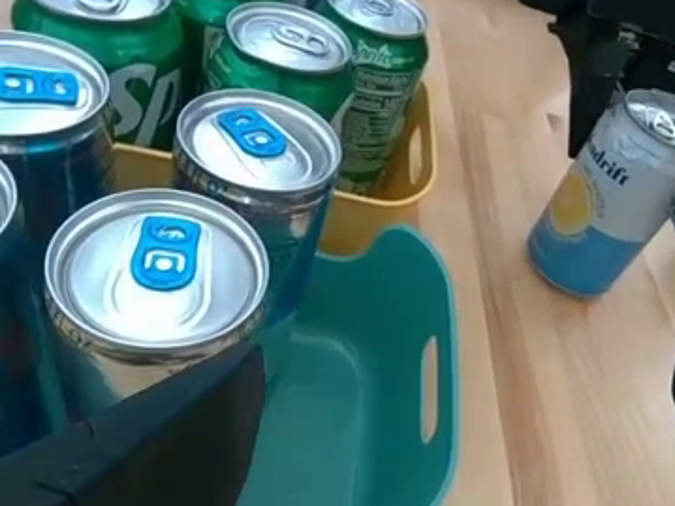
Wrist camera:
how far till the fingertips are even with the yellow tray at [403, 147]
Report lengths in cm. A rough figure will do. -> Roughly 29 cm ahead of the tips.
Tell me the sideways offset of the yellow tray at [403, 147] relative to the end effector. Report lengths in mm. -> Best guess: 23 mm to the left.
